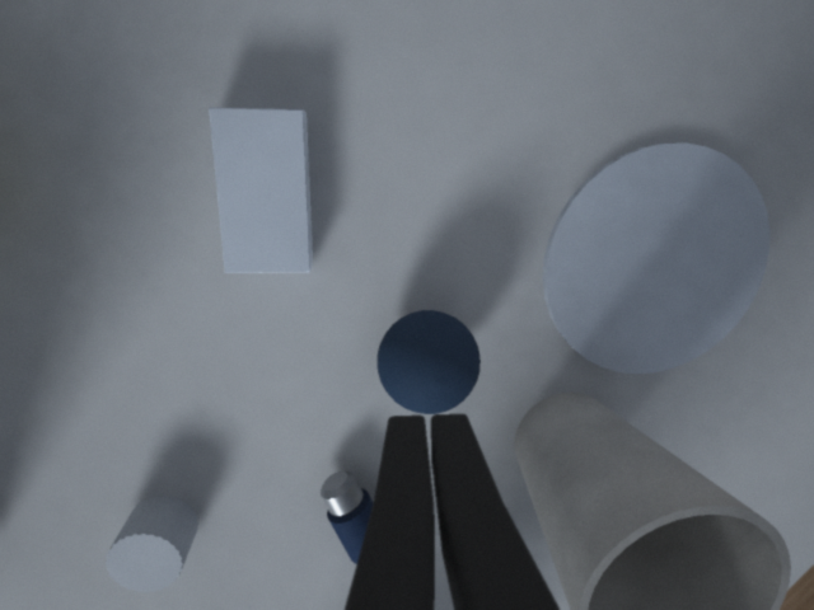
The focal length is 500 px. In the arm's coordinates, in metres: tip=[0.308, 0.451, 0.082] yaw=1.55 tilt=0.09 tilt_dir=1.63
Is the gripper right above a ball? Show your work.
Ball: at (429, 362)
Going straight down, the gripper lands at: (387, 295)
Gap right in the picture ≈ 0.010 m
Gap up in the picture ≈ -0.014 m
Picture right, in the arm's axes = (cos(yaw), sin(yaw)) = (cos(1.55), sin(1.55)) = (0.021, 1.000)
Picture up, in the arm's axes = (-sin(yaw), cos(yaw)) = (-1.000, 0.021)
Move = gap right · picture right + gap up · picture up = 0.010 · (0.021, 1.000) + (-0.014) · (-1.000, 0.021) = (0.014, 0.010) m
New position = tip + move = (0.308, 0.451) + (0.014, 0.010) = (0.322, 0.461) m
Length of the move = √(0.014² + 0.010²) = 0.017 m
Lined up (within 0.02 m)? 0.017 < 0.02, so yes
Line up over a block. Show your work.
Block: at (262, 189)
Going straight down, the gripper lands at: (387, 295)
Gap right in the picture ≈ -0.043 m
Gap up in the picture ≈ 0.045 m
Picture right, in the arm's axes = (cos(yaw), sin(yaw)) = (cos(1.55), sin(1.55)) = (0.021, 1.000)
Picture up, in the arm's axes = (-sin(yaw), cos(yaw)) = (-1.000, 0.021)
Move = gap right · picture right + gap up · picture up = -0.043 · (0.021, 1.000) + 0.045 · (-1.000, 0.021) = (-0.046, -0.042) m
New position = tip + move = (0.308, 0.451) + (-0.046, -0.042) = (0.262, 0.409) m
Length of the move = √((-0.046)² + (-0.042)²) = 0.062 m
Lined up before moving (within 0.02 m)? 0.062 ≥ 0.02, so no
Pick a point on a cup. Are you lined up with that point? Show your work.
Cup: at (628, 497)
Going straight down, the gripper lands at: (387, 295)
Gap right in the picture ≈ 0.065 m
Gap up in the picture ≈ -0.046 m
Picture right, in the arm's axes = (cos(yaw), sin(yaw)) = (cos(1.55), sin(1.55)) = (0.021, 1.000)
Picture up, in the arm's axes = (-sin(yaw), cos(yaw)) = (-1.000, 0.021)
Move = gap right · picture right + gap up · picture up = 0.065 · (0.021, 1.000) + (-0.046) · (-1.000, 0.021) = (0.047, 0.064) m
New position = tip + move = (0.308, 0.451) + (0.047, 0.064) = (0.355, 0.515) m
Length of the move = √(0.047² + 0.064²) = 0.079 m
Lined up (within 0.02 m)? 0.079 ≥ 0.02, so no
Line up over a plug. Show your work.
Plug: at (347, 510)
Going straight down, the gripper lands at: (387, 295)
Gap right in the picture ≈ -0.022 m
Gap up in the picture ≈ -0.088 m
Picture right, in the arm's axes = (cos(yaw), sin(yaw)) = (cos(1.55), sin(1.55)) = (0.021, 1.000)
Picture up, in the arm's axes = (-sin(yaw), cos(yaw)) = (-1.000, 0.021)
Move = gap right · picture right + gap up · picture up = -0.022 · (0.021, 1.000) + (-0.088) · (-1.000, 0.021) = (0.088, -0.024) m
New position = tip + move = (0.308, 0.451) + (0.088, -0.024) = (0.396, 0.427) m
Length of the move = √(0.088² + (-0.024)²) = 0.091 m
Lined up before moving (within 0.02 m)? 0.091 ≥ 0.02, so no
